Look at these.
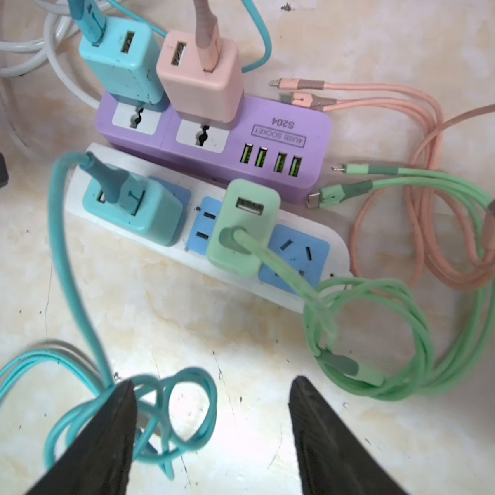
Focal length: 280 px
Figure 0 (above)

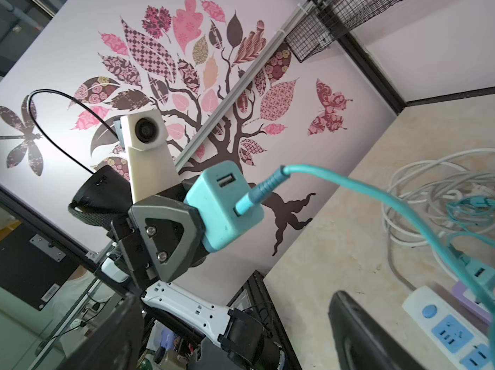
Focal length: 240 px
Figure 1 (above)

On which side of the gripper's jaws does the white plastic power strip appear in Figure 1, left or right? right
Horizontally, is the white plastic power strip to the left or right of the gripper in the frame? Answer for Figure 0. right
